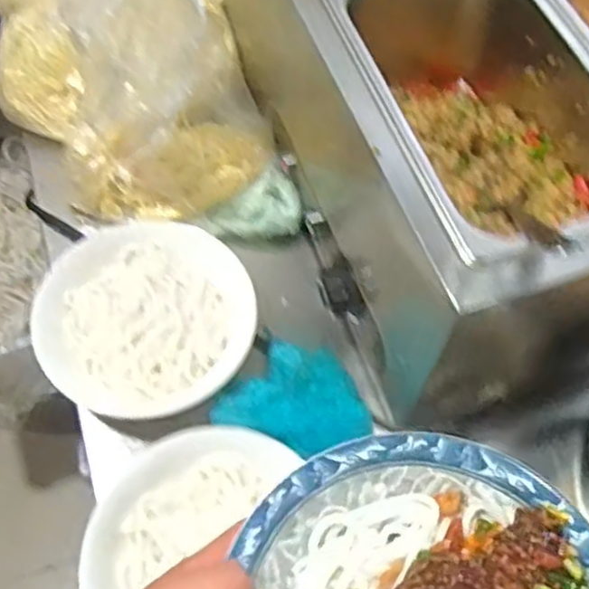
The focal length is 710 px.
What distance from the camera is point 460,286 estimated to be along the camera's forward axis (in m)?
0.402

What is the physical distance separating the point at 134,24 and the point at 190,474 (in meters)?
0.343

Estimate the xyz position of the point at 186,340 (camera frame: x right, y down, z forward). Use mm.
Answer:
(-86, 36, 568)

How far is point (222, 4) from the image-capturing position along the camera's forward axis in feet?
2.408

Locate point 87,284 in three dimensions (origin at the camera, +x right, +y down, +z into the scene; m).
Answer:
(-0.175, -0.009, 0.602)

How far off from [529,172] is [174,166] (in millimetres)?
320

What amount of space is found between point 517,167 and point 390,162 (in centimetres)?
14.7

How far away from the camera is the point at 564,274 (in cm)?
42.1

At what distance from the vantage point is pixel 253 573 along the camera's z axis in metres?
0.340

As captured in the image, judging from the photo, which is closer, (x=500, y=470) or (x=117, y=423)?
(x=500, y=470)

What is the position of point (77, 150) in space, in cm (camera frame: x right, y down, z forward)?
(-19.9, -13.3, 64.7)

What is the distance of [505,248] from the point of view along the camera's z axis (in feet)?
1.354

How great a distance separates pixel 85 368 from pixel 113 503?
0.116m

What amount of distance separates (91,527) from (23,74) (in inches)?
17.45

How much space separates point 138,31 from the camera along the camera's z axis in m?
0.544

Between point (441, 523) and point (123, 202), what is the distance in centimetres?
43.8

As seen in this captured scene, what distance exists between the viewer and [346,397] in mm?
560

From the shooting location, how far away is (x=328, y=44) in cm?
48.3

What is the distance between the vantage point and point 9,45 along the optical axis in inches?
26.84

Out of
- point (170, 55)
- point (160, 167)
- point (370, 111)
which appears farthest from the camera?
point (160, 167)

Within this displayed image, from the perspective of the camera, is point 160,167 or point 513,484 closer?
point 513,484

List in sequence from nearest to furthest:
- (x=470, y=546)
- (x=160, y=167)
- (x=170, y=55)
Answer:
(x=470, y=546) → (x=170, y=55) → (x=160, y=167)

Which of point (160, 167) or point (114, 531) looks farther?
point (160, 167)
